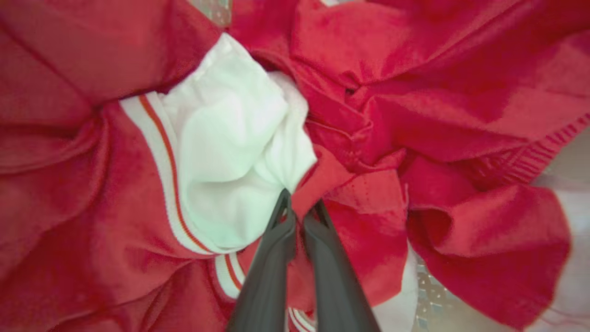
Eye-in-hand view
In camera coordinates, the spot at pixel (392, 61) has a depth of 11.3 cm.
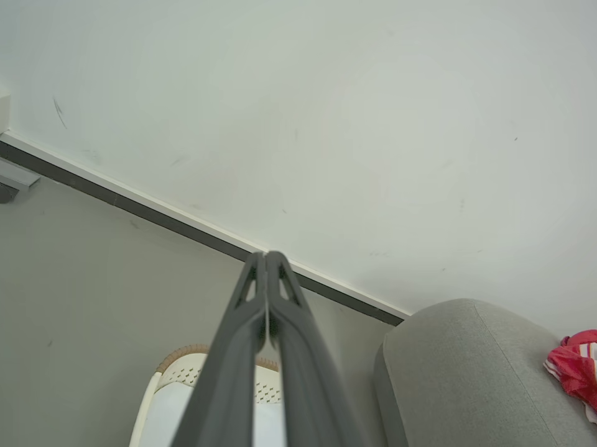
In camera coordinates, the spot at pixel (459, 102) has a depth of 64.0 cm.
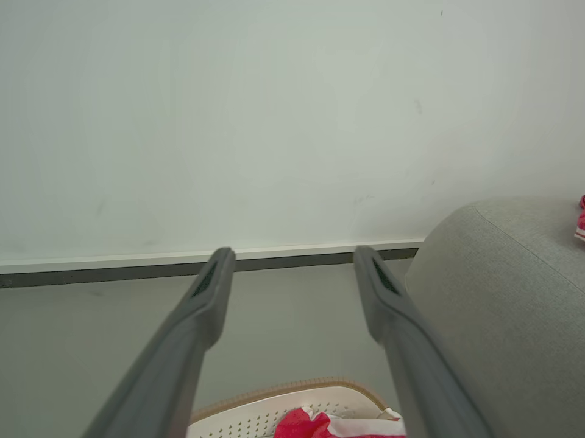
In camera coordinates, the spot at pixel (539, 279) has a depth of 40.1 cm.
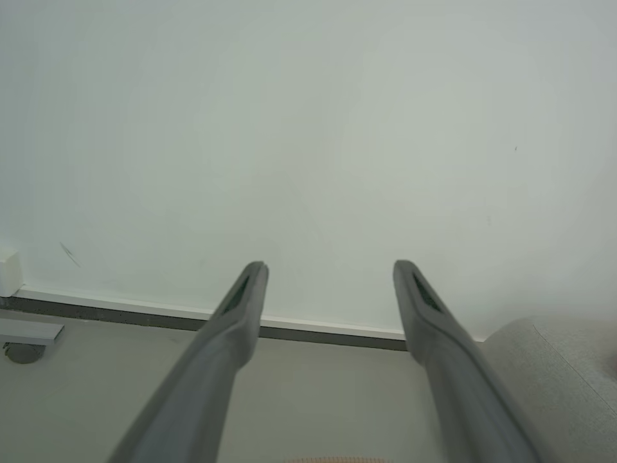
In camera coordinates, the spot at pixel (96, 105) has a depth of 55.2 cm.
